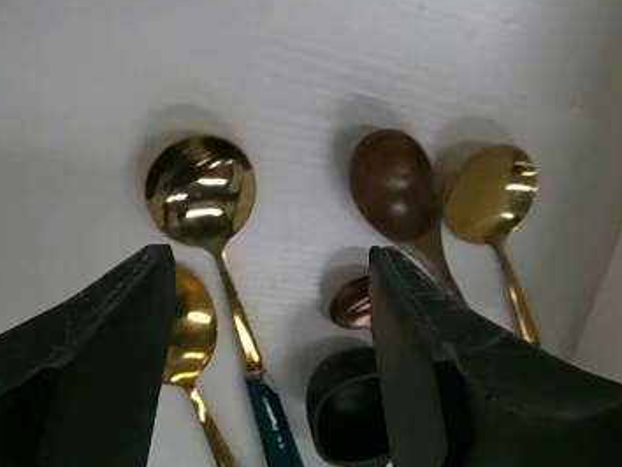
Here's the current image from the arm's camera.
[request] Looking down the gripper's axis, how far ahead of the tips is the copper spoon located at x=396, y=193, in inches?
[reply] Along the gripper's pointing direction, the copper spoon located at x=396, y=193 lies ahead of the fingertips by 2.8 in.
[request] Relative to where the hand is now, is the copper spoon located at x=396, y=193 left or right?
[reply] Relative to the end effector, the copper spoon located at x=396, y=193 falls on the right.
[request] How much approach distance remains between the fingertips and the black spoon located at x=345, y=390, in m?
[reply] The forward distance from the fingertips along the gripper's axis to the black spoon located at x=345, y=390 is 0.024 m.
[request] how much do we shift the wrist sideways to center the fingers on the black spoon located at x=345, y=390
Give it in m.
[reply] The lateral move that lines the hand up with the black spoon located at x=345, y=390 is 0.026 m right.
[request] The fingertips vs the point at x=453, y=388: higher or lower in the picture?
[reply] In the picture, the fingertips appear higher than the point at x=453, y=388.
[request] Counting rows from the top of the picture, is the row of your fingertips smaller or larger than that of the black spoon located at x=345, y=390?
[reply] The row number is smaller for the fingertips.
